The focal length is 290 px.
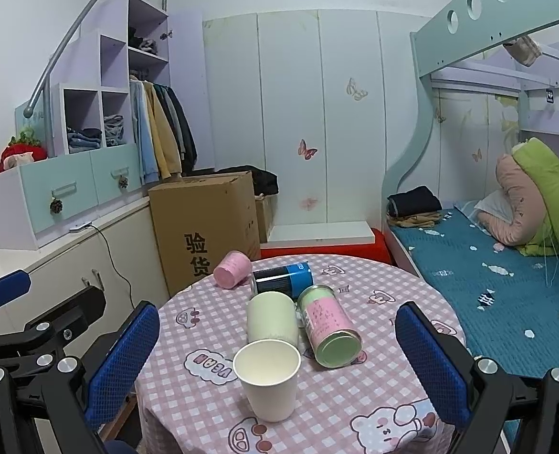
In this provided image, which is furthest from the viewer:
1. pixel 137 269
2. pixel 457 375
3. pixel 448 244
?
pixel 448 244

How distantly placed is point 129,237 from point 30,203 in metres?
0.492

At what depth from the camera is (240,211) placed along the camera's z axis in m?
1.321

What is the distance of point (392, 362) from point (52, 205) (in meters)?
1.102

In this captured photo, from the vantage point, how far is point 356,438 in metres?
0.263

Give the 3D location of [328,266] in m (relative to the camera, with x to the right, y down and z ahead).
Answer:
(0.118, 0.094, 0.699)

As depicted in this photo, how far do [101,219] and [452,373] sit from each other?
1272 millimetres

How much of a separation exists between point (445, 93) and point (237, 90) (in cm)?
141.5

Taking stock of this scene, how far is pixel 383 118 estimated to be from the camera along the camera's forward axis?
5.727 feet

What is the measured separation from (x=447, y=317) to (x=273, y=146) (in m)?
1.628

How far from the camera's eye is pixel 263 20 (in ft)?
5.285

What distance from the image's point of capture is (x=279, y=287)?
0.539m

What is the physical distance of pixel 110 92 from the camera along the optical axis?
1146mm

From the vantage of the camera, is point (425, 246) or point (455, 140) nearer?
point (425, 246)

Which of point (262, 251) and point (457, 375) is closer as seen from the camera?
point (457, 375)

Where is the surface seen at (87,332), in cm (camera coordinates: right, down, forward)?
(-68.8, 38.3, 84.7)

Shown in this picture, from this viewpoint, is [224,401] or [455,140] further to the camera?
[455,140]

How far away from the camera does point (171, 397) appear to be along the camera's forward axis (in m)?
0.337

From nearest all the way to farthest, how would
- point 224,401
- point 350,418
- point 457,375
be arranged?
point 457,375
point 350,418
point 224,401

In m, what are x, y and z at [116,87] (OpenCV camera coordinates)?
(-0.865, -0.737, 1.264)

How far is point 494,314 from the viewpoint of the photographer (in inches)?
30.94

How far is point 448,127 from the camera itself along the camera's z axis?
1.687m

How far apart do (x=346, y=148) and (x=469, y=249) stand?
3.271 ft
